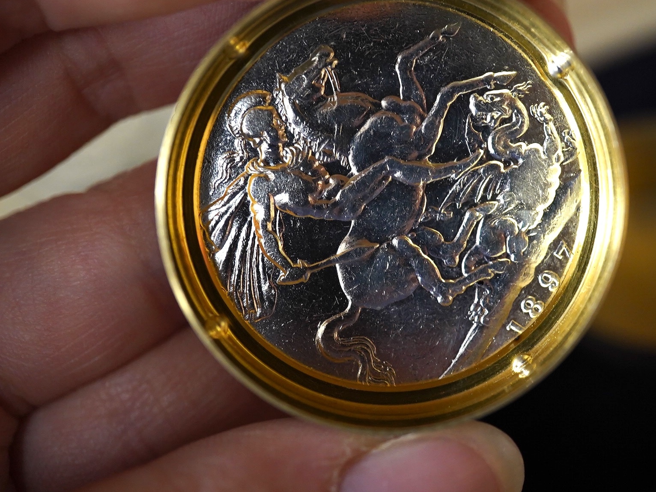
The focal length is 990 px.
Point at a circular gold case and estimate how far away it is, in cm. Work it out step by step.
Position in the image: (425, 393)
Endpoints: (162, 255), (621, 174)
Span in pixels = sqrt((621 - 162)^2 + (255 - 174)^2) = 466 px
True span: about 5.0 cm
Distance = focal length * true span / span in pixels = 990 * 5.0 / 466 = 10.6 cm
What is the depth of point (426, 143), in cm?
10.8
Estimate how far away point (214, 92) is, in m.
0.107
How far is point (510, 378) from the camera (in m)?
0.108
